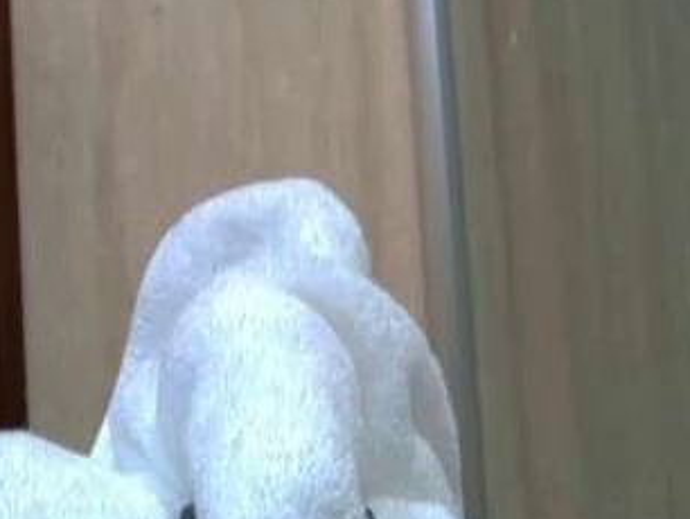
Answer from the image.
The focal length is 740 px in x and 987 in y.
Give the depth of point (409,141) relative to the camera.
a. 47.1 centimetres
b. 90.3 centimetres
b
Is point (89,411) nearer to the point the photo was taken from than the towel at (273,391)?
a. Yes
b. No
b
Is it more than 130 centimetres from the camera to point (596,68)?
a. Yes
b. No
b
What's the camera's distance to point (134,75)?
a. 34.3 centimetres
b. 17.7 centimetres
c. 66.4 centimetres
c
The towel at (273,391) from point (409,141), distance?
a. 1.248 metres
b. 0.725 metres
b
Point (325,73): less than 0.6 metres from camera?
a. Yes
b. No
b
